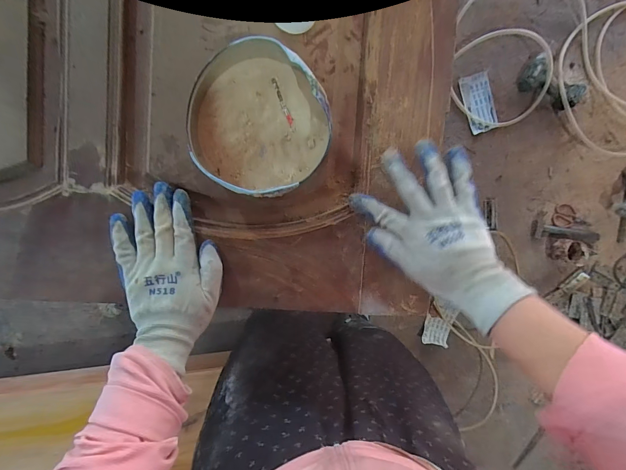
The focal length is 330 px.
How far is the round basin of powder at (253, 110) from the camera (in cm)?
35.5
